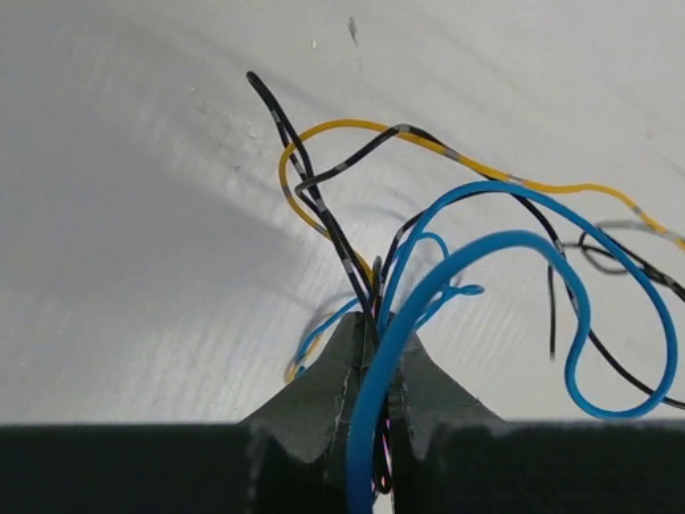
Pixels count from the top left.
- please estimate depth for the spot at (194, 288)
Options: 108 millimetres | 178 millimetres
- 178 millimetres
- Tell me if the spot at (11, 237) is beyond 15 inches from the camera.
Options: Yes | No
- No
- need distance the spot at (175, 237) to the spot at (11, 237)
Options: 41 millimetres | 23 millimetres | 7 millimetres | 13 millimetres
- 41 millimetres
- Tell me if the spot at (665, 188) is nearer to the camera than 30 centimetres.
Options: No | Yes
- Yes
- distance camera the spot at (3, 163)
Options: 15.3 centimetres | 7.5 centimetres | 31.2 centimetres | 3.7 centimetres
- 15.3 centimetres
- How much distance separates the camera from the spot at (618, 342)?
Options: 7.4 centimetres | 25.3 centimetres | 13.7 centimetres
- 25.3 centimetres
